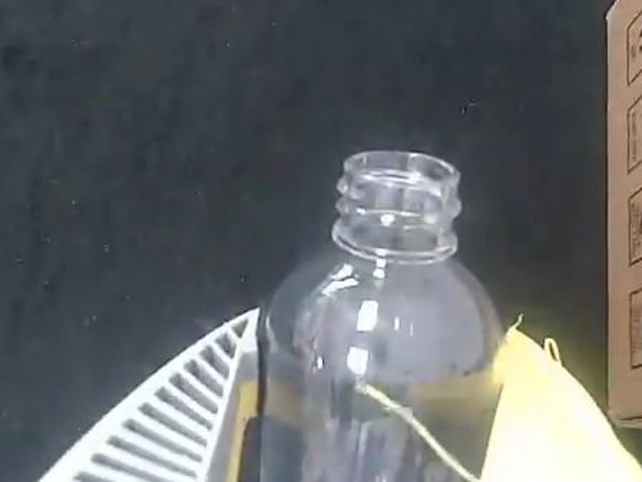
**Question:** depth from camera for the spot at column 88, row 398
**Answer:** roughly 19.9 cm

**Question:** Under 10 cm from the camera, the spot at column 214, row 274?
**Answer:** no

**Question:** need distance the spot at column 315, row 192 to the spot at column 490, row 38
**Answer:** roughly 9.0 cm

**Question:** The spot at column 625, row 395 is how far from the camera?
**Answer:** roughly 18.6 cm

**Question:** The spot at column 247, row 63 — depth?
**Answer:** roughly 23.8 cm

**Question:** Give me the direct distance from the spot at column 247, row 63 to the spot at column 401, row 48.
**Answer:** roughly 5.7 cm

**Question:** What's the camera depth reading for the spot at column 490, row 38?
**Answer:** roughly 24.0 cm

